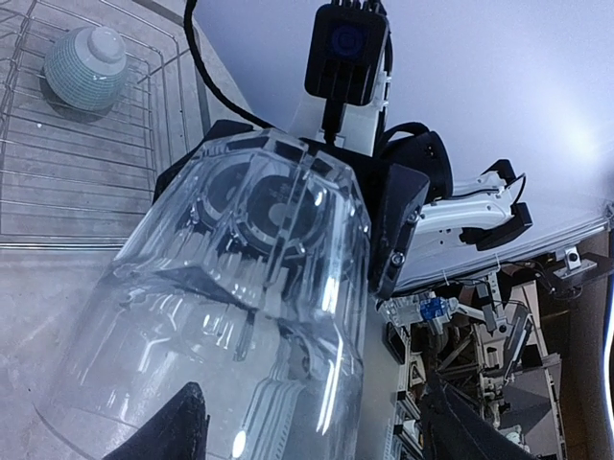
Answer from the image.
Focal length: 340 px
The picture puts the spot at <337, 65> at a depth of 146 mm.
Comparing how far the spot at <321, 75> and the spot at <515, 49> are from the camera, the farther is the spot at <515, 49>.
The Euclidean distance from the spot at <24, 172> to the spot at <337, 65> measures 315 mm.
